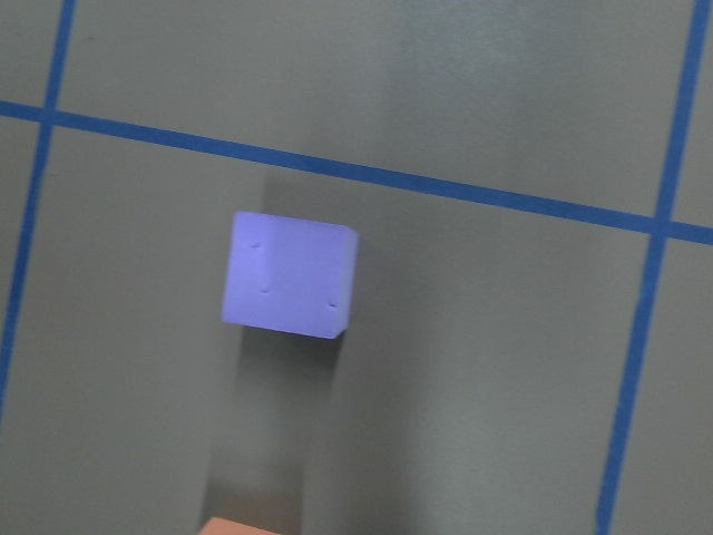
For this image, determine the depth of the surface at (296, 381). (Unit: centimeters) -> About 33.3 cm
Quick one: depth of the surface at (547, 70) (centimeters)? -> About 31.8 cm
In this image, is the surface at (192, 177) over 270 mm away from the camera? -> Yes
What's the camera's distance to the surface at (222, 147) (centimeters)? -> About 34.0 cm
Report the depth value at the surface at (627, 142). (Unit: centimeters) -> About 31.3 cm
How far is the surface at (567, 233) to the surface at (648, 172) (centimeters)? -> About 6.0 cm
